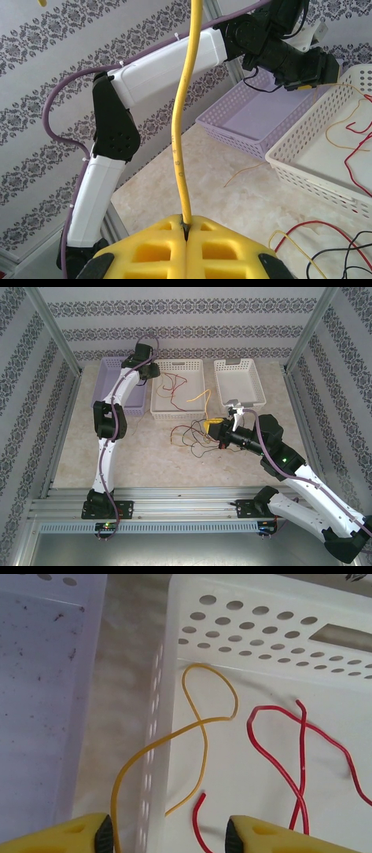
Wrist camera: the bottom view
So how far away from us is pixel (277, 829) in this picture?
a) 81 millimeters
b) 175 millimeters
a)
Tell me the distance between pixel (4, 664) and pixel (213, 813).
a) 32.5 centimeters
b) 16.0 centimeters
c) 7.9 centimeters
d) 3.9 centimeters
b)
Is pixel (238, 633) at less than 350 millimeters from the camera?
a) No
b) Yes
b)
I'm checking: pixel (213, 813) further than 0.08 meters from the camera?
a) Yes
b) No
a)
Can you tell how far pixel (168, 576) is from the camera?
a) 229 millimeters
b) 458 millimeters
a)
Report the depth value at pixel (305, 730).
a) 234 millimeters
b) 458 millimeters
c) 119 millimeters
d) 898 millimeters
a)
